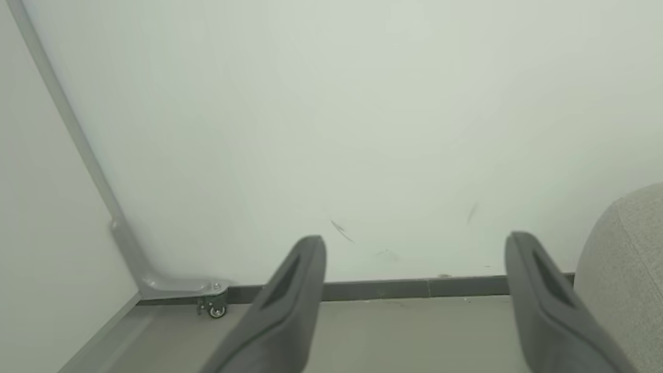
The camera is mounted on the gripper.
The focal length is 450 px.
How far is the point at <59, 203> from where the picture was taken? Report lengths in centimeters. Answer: 94
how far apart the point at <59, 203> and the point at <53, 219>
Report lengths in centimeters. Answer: 3
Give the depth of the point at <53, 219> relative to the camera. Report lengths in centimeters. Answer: 92
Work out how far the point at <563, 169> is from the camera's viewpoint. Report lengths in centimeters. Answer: 75
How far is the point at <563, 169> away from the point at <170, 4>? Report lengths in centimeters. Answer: 73
